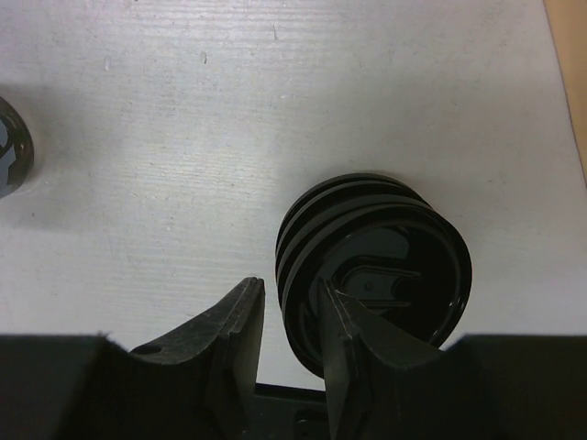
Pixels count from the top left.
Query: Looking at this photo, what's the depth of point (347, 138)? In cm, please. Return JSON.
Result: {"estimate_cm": 19.7}
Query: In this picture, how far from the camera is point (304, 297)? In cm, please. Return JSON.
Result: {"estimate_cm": 15.5}
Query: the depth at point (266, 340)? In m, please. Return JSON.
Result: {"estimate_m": 0.258}
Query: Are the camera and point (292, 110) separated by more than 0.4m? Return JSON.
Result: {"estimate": false}
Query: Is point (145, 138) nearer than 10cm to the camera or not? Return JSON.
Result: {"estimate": false}
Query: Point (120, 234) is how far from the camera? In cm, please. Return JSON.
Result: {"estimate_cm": 23.4}
